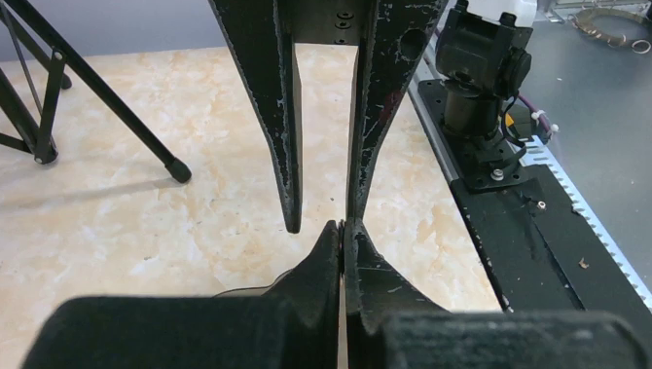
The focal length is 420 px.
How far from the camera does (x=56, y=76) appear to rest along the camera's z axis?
380 mm

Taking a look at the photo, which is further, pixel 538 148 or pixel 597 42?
pixel 597 42

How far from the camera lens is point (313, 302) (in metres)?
0.079

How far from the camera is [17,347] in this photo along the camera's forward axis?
34.1 cm

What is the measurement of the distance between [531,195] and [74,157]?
19.88 inches

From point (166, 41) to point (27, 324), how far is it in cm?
49.2

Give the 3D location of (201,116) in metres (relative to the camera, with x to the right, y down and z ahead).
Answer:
(-0.155, -0.086, 0.535)

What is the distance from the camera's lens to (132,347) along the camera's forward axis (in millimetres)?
33

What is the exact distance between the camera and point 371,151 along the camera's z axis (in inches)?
5.39

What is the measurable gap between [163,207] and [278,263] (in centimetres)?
13.8

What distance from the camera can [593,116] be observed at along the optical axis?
20.36 inches

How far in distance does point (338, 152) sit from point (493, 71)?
0.619 ft

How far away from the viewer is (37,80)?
597mm

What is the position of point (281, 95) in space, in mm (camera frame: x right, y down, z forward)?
(-13, -27, 126)

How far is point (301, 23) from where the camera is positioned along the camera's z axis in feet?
0.497

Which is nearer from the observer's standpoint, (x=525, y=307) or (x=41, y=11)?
(x=525, y=307)

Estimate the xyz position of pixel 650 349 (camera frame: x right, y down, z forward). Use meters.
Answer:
(0.254, 0.129, 0.317)

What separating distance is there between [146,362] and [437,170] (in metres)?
0.452

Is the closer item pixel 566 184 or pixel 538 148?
pixel 566 184

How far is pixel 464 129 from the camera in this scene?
47.0cm

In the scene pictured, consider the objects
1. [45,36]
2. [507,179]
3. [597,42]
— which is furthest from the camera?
[597,42]

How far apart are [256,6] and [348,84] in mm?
482

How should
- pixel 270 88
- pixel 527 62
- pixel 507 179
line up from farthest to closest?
pixel 507 179 → pixel 527 62 → pixel 270 88
